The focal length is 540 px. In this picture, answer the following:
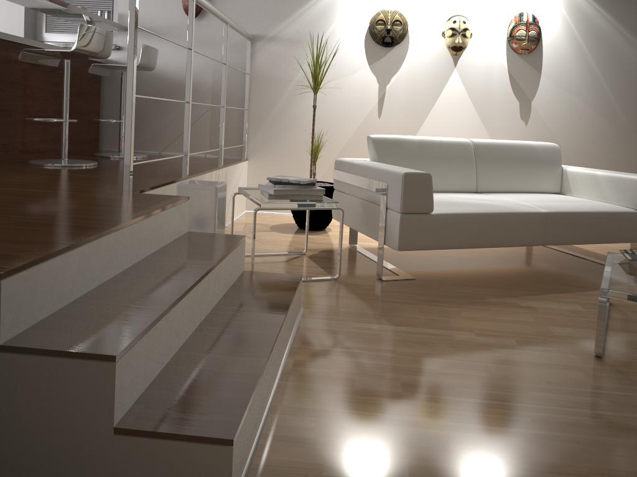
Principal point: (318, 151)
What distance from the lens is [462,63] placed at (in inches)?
174

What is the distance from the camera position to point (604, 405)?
1618 mm

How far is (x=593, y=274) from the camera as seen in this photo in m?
3.14

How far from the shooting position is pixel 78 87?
14.0 feet

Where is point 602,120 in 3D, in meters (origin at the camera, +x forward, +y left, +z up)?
(4.36, -2.27, 0.25)

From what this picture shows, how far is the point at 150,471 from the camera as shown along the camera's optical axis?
1.11 meters

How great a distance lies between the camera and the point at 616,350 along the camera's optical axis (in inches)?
80.4

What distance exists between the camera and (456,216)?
275 centimetres

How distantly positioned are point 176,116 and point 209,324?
3.20 m

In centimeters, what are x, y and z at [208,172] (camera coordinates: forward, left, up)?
(347, 70, -14)

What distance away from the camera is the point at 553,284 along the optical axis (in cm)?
290

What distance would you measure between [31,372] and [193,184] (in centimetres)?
143

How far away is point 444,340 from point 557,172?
2124mm

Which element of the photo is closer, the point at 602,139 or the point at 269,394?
the point at 269,394

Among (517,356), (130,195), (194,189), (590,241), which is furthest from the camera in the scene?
(590,241)

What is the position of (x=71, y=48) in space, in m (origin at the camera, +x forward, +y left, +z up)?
(4.70, 2.14, 0.89)

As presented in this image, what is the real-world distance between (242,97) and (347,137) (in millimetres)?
949

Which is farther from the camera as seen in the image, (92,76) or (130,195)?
(92,76)

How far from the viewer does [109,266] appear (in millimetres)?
1608

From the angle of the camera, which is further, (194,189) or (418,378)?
(194,189)

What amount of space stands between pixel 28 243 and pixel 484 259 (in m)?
2.69

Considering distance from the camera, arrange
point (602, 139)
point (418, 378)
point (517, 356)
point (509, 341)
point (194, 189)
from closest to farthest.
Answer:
1. point (418, 378)
2. point (517, 356)
3. point (509, 341)
4. point (194, 189)
5. point (602, 139)

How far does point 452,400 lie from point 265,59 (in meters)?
3.43
